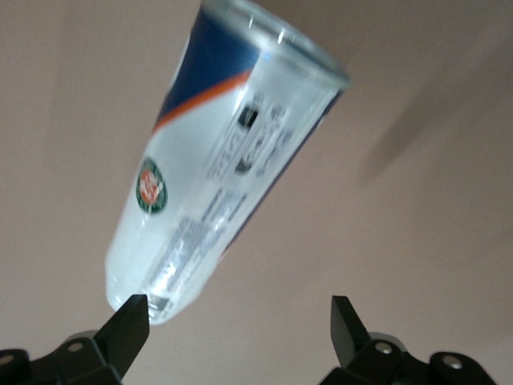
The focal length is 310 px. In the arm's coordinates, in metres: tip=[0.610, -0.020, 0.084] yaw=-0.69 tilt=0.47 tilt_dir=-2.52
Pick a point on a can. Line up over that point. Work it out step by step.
Can: pixel (253, 88)
Where the gripper would land: (260, 215)
Gap right in the image ≈ 0.009 m, ignoring height (the point only appears left of the landing spot because of the viewpoint)
Gap up in the image ≈ 0.113 m
Image right, in the arm's axes = (cos(yaw), sin(yaw)) = (cos(-0.69), sin(-0.69)) = (0.771, -0.637)
Image up, in the arm's axes = (-sin(yaw), cos(yaw)) = (0.637, 0.771)
Move = gap right × image right + gap up × image up = 0.009 × (0.771, -0.637) + 0.113 × (0.637, 0.771) = (0.079, 0.081) m
Goal = tip + move = (0.610, -0.020) + (0.079, 0.081) = (0.689, 0.061) m
Length of the move = √(0.079² + 0.081²) = 0.113 m
Lined up before moving (within 0.02 m)? 0.113 ≥ 0.02, so no
